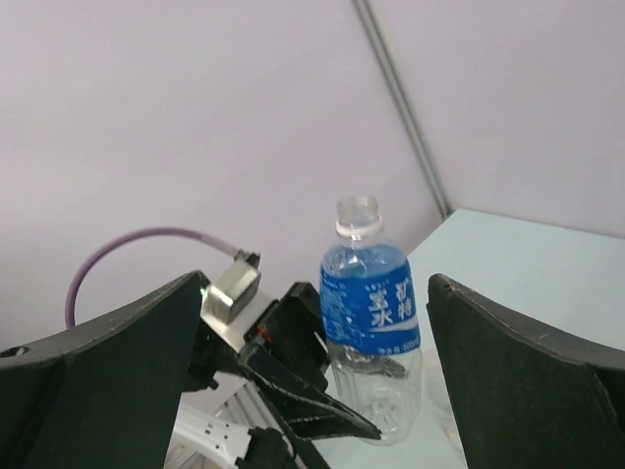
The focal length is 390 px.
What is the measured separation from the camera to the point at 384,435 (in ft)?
0.979

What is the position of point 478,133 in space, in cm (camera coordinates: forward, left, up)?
(86.9, -37.6, 22.8)

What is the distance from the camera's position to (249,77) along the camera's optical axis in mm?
794

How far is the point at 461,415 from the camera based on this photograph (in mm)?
114

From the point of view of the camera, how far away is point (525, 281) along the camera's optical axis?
30.41 inches

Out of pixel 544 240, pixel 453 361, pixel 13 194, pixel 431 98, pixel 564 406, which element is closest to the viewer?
pixel 564 406

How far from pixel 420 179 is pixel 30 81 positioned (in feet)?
2.911

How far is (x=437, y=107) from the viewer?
91.1cm

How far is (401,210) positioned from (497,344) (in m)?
1.004

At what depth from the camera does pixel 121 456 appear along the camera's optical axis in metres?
0.090

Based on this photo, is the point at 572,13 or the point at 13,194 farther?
the point at 13,194

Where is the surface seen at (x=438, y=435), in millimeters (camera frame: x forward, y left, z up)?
(620, -206, -328)

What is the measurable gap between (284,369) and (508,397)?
0.805 feet

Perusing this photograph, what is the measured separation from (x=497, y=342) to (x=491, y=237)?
92.2 cm

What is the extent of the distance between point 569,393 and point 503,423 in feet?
0.094

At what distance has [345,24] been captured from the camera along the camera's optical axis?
86.9 cm

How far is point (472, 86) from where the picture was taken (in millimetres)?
800

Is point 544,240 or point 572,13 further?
point 544,240

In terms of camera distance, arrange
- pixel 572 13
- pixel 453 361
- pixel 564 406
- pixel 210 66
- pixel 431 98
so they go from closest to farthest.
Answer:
pixel 564 406, pixel 453 361, pixel 572 13, pixel 210 66, pixel 431 98

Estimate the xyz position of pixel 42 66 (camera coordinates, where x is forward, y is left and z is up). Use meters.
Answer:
(0.631, 0.441, 0.275)

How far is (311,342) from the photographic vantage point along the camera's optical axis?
0.356 meters

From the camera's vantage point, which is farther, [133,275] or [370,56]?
[370,56]

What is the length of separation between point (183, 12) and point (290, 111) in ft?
0.903
